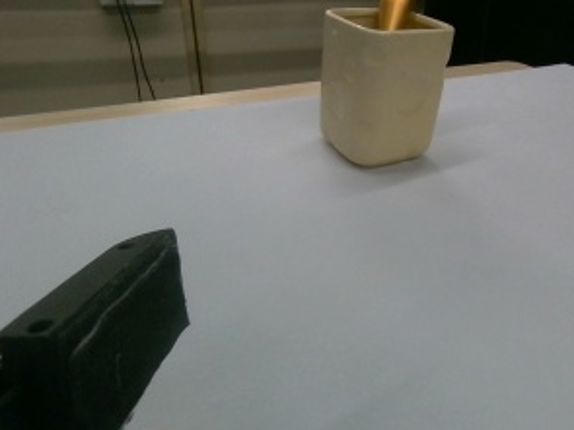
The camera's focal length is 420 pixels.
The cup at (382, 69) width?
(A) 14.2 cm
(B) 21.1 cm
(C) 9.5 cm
C
